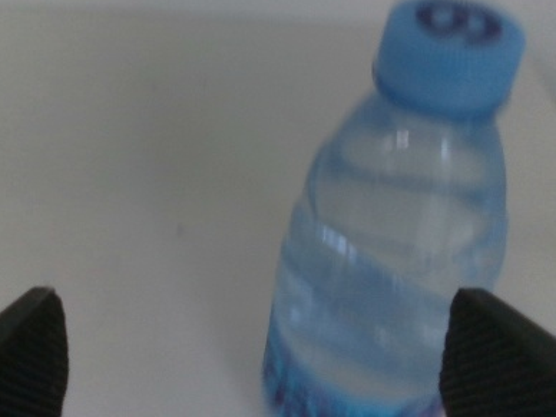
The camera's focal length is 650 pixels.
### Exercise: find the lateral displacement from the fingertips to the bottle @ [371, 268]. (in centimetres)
right: 3.4

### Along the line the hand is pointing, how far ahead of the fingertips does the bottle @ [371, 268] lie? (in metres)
0.053

